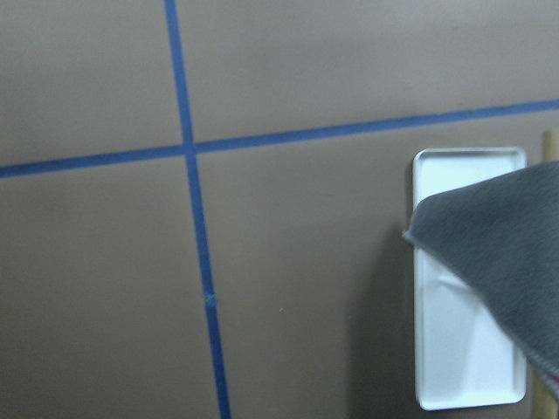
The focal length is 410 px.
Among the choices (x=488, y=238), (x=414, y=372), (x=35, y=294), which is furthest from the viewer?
(x=414, y=372)

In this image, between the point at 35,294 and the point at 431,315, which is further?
the point at 431,315

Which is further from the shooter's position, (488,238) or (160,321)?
(160,321)

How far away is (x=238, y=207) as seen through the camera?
1.216ft

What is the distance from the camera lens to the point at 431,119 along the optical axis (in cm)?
38.9

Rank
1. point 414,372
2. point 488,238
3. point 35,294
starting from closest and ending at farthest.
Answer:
1. point 488,238
2. point 35,294
3. point 414,372

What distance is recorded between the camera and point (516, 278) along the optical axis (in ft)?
0.845

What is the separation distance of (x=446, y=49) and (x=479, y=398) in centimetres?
33.9

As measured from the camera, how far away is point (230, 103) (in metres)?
0.370

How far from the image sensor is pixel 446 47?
1.282ft

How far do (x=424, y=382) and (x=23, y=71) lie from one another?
46.2cm

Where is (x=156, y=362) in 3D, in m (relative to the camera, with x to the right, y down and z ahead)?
(-0.110, 0.135, 0.364)

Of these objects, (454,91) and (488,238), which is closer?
(488,238)

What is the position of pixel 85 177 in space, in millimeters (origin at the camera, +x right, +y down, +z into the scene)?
(-171, -30, 357)

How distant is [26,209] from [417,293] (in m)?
0.362

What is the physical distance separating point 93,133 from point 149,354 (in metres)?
0.203

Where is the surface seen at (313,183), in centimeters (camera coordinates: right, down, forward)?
(3.1, -2.6, 37.8)

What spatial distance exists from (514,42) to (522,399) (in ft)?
1.151

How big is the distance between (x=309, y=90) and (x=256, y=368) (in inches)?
10.30

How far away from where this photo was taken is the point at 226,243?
37.0 cm

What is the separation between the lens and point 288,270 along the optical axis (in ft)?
1.232

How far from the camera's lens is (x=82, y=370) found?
357 mm

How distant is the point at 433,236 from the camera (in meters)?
0.321
